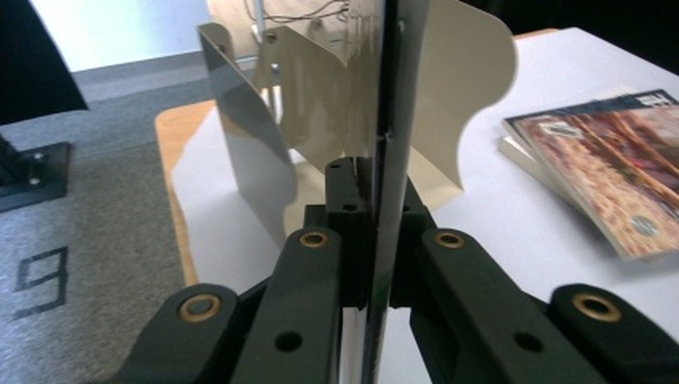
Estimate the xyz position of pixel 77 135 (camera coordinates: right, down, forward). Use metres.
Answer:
(-1.064, -0.231, 1.400)

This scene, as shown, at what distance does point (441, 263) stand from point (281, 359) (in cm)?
3.7

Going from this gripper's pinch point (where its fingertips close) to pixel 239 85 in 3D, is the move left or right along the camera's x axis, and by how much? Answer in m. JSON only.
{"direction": "left", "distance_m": 0.073}

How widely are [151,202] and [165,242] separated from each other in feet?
0.619

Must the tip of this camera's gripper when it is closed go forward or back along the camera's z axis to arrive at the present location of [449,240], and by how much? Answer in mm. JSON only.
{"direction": "back", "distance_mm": 32}

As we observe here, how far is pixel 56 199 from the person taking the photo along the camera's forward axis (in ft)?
3.874

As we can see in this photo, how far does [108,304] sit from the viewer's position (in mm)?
945

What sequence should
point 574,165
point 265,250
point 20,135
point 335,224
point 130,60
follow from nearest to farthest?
point 335,224 < point 265,250 < point 574,165 < point 20,135 < point 130,60

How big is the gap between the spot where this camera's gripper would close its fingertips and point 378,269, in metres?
0.040

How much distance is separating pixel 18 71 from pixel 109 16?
22.49 inches

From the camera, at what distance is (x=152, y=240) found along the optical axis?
1.082m

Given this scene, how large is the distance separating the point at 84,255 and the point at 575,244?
1236 mm

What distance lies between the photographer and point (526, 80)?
0.540m

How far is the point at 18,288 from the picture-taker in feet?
3.178

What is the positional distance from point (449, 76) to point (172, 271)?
97.1 centimetres

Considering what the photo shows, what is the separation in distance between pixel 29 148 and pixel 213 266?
1.520 meters

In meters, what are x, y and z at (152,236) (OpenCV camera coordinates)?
(-0.590, 0.139, 1.094)

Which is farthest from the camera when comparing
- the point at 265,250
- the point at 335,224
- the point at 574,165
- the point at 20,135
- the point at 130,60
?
the point at 130,60

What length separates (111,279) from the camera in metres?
0.995

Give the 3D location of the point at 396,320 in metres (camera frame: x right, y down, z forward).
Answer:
(0.047, 0.106, 0.285)

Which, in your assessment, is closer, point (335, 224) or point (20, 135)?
point (335, 224)

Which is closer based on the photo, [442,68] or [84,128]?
[442,68]

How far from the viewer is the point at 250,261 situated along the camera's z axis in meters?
0.317

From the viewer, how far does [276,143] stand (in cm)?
20.7

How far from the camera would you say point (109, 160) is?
1307mm

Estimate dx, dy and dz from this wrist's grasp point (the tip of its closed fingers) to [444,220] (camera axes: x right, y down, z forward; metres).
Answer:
(0.097, 0.027, 0.243)

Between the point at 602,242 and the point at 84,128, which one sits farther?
the point at 84,128
